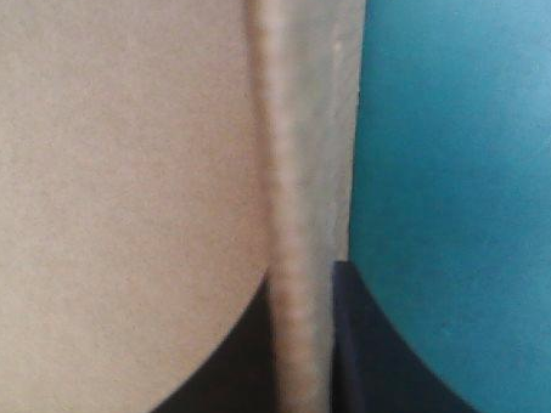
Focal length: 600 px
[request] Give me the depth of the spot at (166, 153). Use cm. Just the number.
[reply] 17.0
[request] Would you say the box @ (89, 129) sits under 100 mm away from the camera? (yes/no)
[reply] No.
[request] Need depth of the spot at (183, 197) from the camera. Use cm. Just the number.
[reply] 17.3
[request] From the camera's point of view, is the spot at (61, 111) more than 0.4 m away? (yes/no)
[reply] No.
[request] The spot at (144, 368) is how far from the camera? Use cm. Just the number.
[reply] 19.6
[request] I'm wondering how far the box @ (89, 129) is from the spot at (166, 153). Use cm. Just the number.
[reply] 2.4
